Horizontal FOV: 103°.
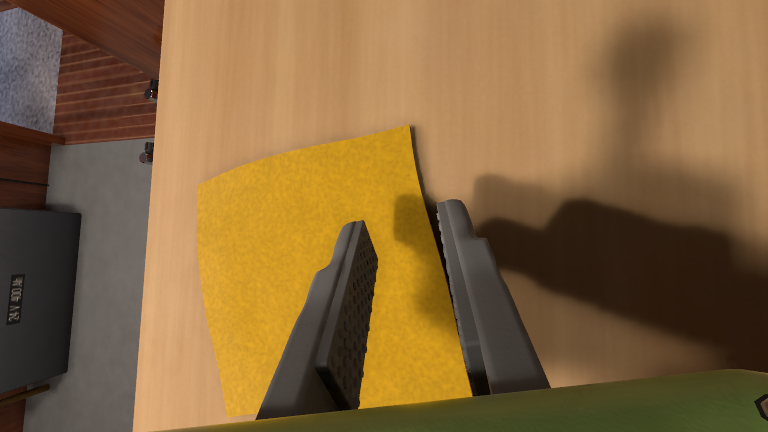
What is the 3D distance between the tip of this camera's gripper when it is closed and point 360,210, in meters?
0.040

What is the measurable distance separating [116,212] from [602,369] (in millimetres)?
1851

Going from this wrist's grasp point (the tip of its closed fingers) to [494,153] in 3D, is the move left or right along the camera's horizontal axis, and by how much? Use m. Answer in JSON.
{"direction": "right", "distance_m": 0.048}

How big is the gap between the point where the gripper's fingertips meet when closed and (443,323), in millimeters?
59

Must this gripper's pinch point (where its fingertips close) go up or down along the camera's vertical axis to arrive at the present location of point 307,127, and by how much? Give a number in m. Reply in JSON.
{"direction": "up", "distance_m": 0.057}

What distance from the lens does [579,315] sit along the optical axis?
0.487ft

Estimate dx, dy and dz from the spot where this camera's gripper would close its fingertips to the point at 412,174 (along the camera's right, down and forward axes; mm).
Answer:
(5, -24, 24)

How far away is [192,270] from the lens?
0.687ft

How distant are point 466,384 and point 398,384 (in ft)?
0.115

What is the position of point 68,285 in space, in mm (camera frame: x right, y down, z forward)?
(-1458, 321, 1430)

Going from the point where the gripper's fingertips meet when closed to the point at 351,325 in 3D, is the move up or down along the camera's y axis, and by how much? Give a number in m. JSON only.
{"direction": "down", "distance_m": 0.031}

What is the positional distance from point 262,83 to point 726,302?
27.2cm

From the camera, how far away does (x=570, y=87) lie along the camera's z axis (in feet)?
0.516

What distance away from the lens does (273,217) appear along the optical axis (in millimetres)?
192

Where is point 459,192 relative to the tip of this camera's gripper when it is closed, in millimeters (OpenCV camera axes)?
(31, -14, 22)

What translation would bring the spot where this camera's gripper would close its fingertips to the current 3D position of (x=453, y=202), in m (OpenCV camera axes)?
(0.017, -0.006, -0.025)

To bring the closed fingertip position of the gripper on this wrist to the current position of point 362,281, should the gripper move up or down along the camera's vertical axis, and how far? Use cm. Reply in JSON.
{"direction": "down", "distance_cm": 2.2}

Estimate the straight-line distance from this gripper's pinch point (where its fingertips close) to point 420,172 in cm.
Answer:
3.9

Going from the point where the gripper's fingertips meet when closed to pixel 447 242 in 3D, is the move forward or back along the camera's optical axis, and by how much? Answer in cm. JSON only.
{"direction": "back", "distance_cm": 4.6}

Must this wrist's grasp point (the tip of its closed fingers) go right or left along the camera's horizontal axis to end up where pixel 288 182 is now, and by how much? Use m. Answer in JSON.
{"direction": "left", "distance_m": 0.069}
